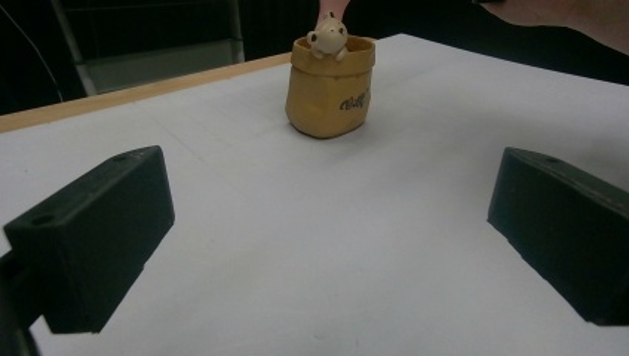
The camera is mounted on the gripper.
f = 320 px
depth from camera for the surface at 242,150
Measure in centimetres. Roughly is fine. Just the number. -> 28
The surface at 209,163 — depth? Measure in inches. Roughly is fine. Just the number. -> 11
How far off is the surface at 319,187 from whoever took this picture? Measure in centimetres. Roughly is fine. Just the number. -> 25
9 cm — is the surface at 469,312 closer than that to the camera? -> Nope
